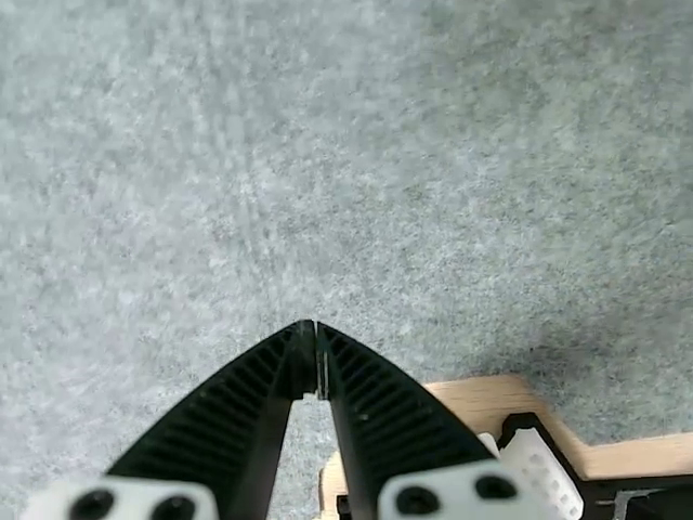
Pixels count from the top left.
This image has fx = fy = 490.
Of point (47,193) and point (329,335), the one farther from the camera is point (47,193).
Point (547,185) and point (565,223) sit about 2.0 centimetres from each other.
The estimated depth of point (547,185) from the camera is 21.4 centimetres.
Point (69,159) lies at roughly 21.7 centimetres from the camera.
Point (502,185) has a depth from the camera of 21.5 centimetres.
The estimated depth of point (654,392) from the camera is 25.0 centimetres.
In the real scene, point (329,335) and point (502,185) are separated by 12.5 centimetres, point to point.
Looking through the camera, point (565,223) is about 22.0 centimetres away.
